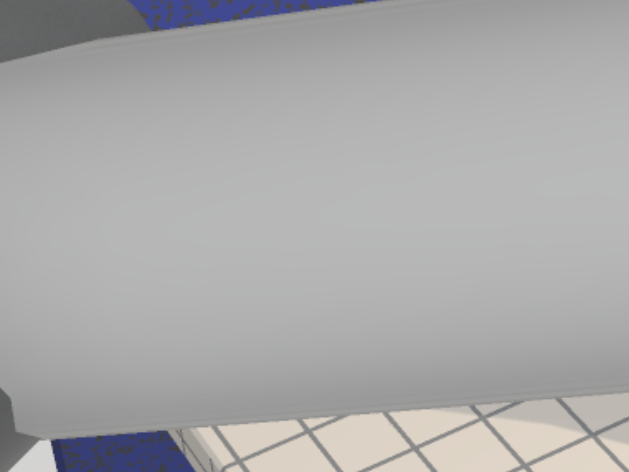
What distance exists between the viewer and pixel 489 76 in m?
0.368

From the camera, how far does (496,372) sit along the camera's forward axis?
380 millimetres

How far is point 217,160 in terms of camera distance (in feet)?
1.233

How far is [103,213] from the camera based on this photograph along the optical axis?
0.380 meters

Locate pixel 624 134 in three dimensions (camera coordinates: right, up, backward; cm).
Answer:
(5.2, 1.7, -35.7)

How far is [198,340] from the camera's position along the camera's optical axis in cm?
38.2

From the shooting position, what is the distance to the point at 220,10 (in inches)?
39.91

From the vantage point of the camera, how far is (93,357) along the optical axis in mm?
388

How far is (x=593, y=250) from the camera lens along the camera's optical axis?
1.181 ft

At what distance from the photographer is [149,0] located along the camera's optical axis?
0.991 m

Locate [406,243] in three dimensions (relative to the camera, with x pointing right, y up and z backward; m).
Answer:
(0.016, -0.001, -0.367)
